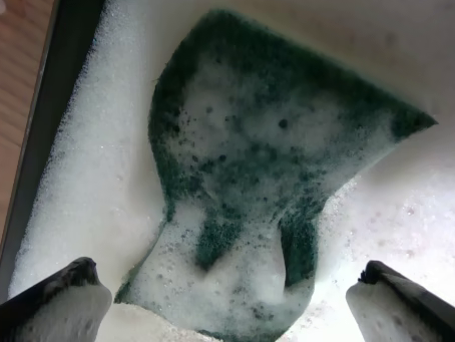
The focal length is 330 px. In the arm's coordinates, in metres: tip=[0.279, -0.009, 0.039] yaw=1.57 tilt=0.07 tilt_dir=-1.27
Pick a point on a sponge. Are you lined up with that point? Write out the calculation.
Sponge: pixel (266, 152)
Spot straight below the gripper: (231, 217)
Gap right in the image: about 0.011 m
Gap up in the image: about 0.027 m
Image right, in the arm's axes = (cos(yaw), sin(yaw)) = (cos(1.57), sin(1.57)) = (0.001, 1.000)
Image up, in the arm's axes = (-sin(yaw), cos(yaw)) = (-1.000, 0.001)
Move = gap right * image right + gap up * image up = 0.011 * (0.001, 1.000) + 0.027 * (-1.000, 0.001) = (-0.027, 0.011) m
Target = tip + move = (0.279, -0.009) + (-0.027, 0.011) = (0.252, 0.002) m
Length of the move = sqrt((-0.027)^2 + 0.011^2) = 0.029 m
Lined up (within 0.02 m)? 0.029 >= 0.02, so no
